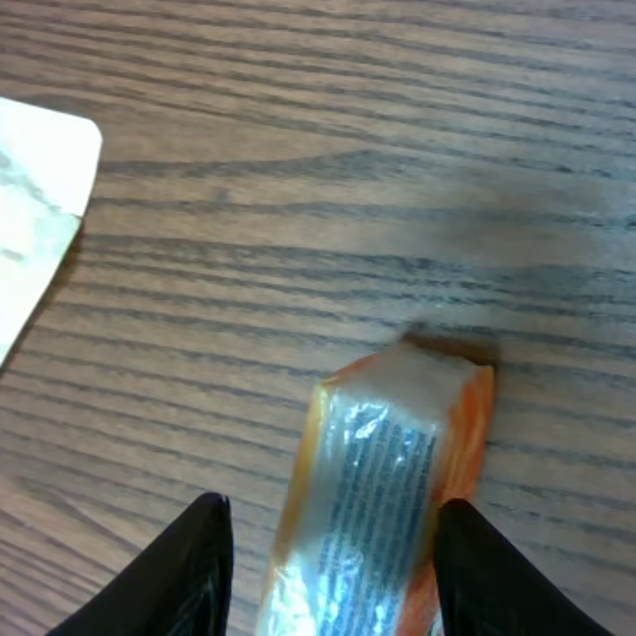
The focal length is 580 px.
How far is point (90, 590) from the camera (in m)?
0.177
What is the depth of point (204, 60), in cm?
15.3
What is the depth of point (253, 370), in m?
0.155
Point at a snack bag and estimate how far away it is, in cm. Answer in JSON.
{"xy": [393, 440], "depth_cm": 9.0}
